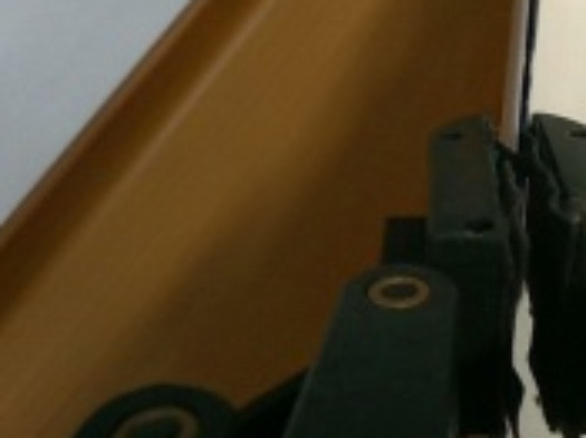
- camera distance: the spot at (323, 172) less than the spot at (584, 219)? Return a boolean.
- false
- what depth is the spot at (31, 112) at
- 0.163 meters
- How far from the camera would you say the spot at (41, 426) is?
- 0.148 meters
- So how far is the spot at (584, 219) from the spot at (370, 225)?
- 0.080 meters
